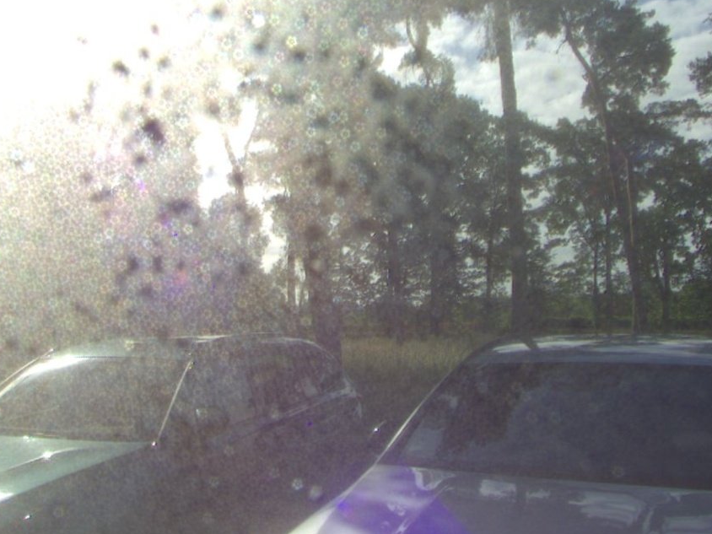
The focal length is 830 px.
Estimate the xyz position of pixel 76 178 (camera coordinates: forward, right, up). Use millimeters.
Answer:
(8511, -2957, 910)

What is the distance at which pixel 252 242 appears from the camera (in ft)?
31.7

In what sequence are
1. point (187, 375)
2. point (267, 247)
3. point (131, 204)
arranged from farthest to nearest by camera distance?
point (131, 204) > point (267, 247) > point (187, 375)

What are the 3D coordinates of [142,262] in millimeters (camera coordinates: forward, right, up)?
(24962, -6616, 140)

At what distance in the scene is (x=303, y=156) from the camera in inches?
373

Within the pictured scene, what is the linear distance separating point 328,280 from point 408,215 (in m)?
35.1

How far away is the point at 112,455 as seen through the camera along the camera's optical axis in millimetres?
3763

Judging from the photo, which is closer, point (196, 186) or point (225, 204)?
point (225, 204)

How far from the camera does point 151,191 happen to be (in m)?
22.8

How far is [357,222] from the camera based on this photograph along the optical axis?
43.2 ft

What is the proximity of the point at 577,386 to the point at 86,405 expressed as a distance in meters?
3.43

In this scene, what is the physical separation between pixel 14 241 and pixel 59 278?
280 centimetres

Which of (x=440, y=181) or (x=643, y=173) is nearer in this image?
(x=440, y=181)

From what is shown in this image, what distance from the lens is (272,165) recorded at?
31.6 feet

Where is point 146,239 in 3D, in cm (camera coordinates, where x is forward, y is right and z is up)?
(2479, -641, 83)

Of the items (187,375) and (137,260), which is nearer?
(187,375)

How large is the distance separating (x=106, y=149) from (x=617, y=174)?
38.9 meters

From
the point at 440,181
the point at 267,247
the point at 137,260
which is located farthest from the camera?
the point at 137,260

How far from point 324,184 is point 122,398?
195 inches

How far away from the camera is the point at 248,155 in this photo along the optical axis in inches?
391

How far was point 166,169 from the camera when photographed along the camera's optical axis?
75.6 ft

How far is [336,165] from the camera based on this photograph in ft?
33.8

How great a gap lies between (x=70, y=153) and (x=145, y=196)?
14.7 m
